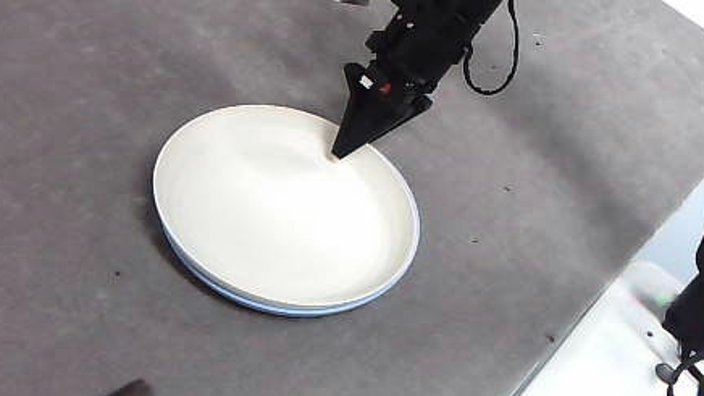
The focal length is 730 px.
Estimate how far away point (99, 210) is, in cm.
54.1
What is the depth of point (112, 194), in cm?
55.4
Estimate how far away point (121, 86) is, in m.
0.629
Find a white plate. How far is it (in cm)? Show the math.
Location: (299, 231)
Edge pixels: (167, 143), (397, 280)
Size in pixels = sqrt((397 - 167)^2 + (280 - 143)^2) = 268 px
Physical size: about 20.5 cm
Depth = focal length * physical size / size in pixels = 730 * 20.5 / 268 = 55.8 cm
